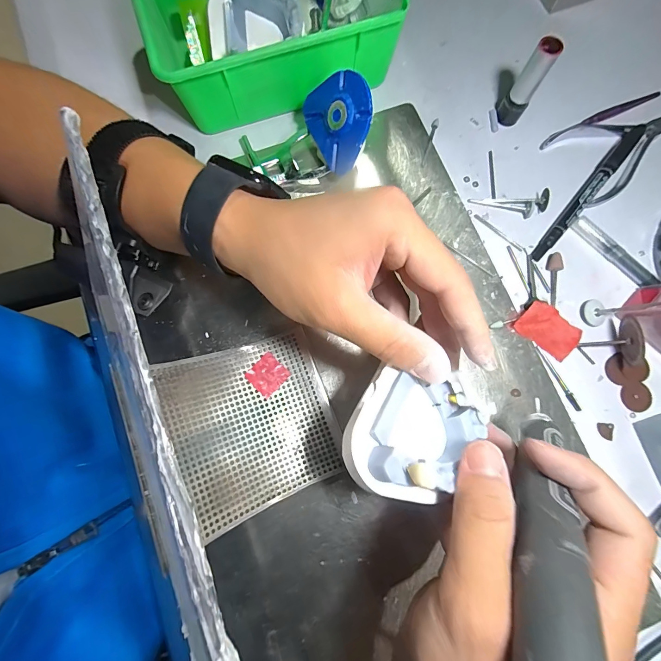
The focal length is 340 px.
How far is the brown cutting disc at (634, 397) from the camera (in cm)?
23.8
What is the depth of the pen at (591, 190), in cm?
26.0
